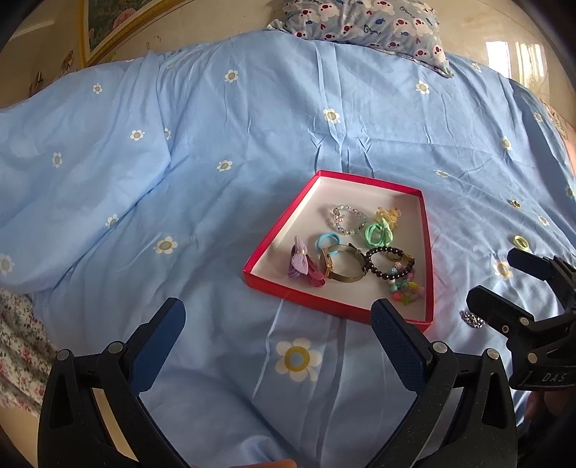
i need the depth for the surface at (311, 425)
5.4 inches
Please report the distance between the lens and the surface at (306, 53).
18.5 inches
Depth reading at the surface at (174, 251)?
14.3 inches
